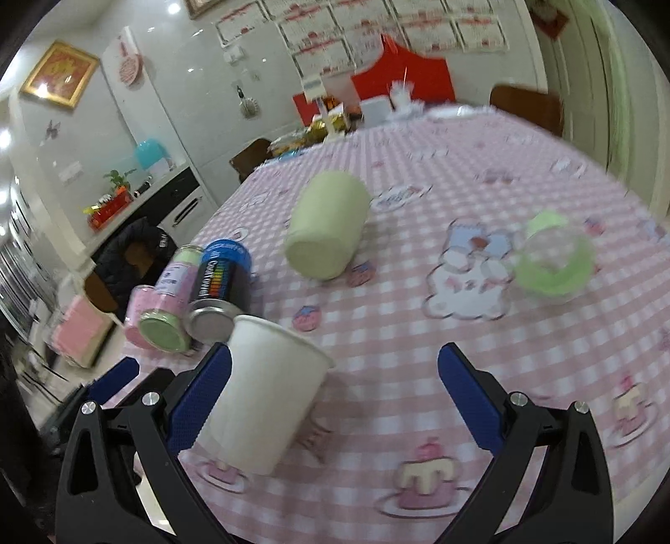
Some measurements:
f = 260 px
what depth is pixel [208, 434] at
~5 inches
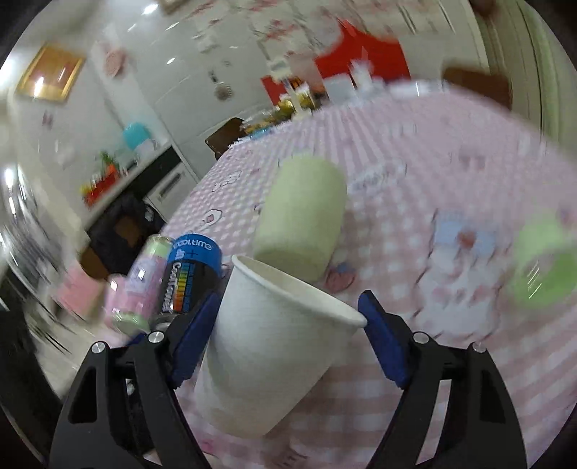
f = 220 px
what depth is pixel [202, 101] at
~44 inches
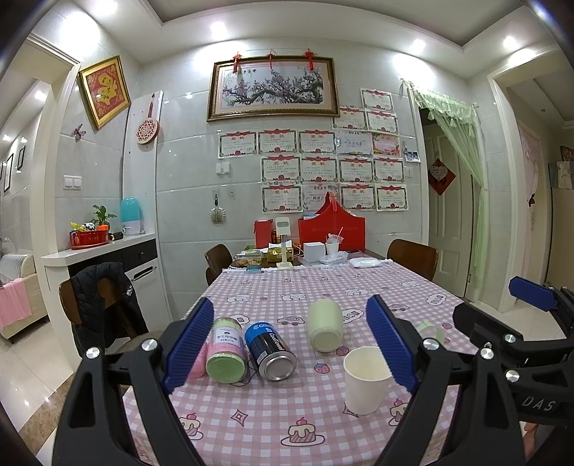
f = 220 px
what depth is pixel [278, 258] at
~44 inches
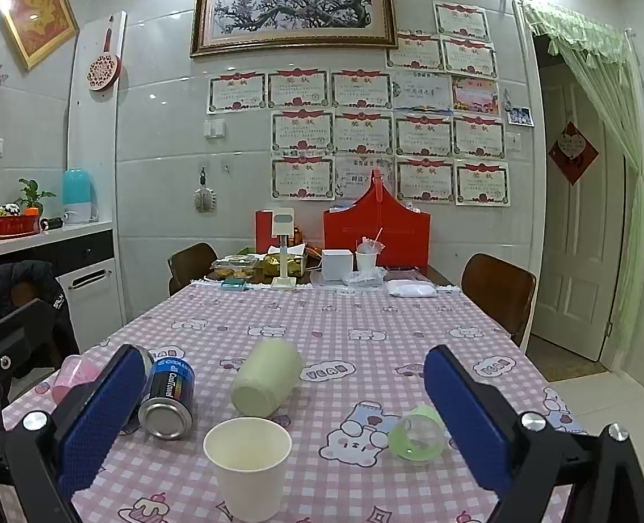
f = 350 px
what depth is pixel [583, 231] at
~75 inches
